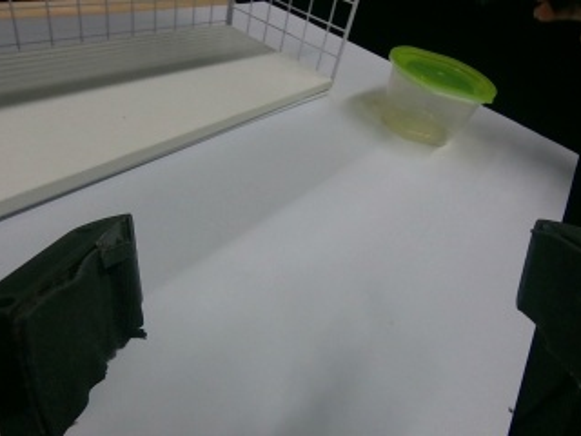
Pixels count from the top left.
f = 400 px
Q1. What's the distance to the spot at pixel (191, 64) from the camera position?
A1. roughly 35.8 centimetres

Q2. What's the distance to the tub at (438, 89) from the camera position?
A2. roughly 33.4 centimetres

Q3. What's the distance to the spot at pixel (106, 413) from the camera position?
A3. roughly 14.9 centimetres

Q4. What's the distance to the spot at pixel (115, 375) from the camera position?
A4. roughly 16.0 centimetres

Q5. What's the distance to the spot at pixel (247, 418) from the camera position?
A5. roughly 16.0 centimetres

